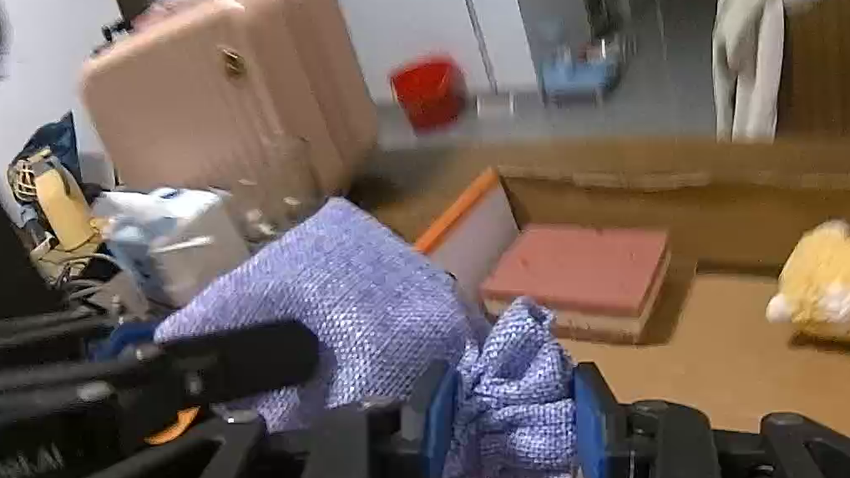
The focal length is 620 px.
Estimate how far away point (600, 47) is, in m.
3.086
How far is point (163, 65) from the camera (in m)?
0.516
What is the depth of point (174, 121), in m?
0.547
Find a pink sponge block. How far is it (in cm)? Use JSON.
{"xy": [601, 282], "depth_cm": 35.1}
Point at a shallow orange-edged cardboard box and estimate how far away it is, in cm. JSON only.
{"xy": [712, 353], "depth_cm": 32.3}
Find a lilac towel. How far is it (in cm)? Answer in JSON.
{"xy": [383, 312], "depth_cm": 17.9}
